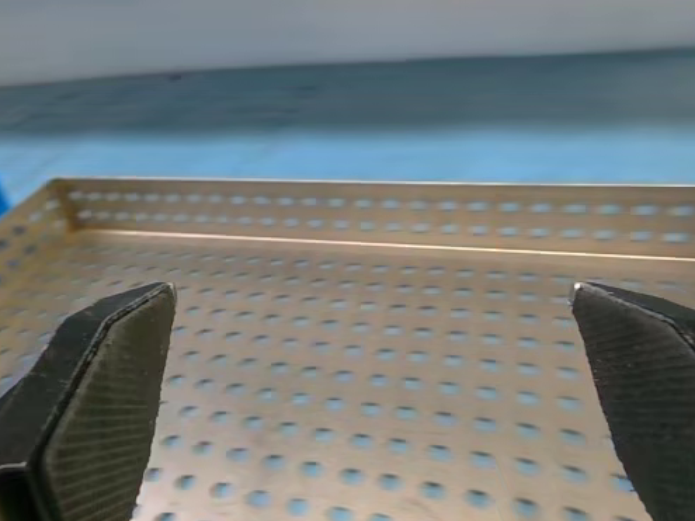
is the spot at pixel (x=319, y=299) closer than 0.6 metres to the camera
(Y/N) Y.
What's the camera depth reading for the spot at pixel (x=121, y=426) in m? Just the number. 0.072
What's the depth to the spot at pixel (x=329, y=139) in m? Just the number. 0.407
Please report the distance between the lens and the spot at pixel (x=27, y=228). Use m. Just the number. 0.311
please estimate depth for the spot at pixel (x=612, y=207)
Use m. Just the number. 0.268
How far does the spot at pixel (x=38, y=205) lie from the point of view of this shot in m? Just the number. 0.319
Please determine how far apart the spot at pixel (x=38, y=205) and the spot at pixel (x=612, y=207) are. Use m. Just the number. 0.315
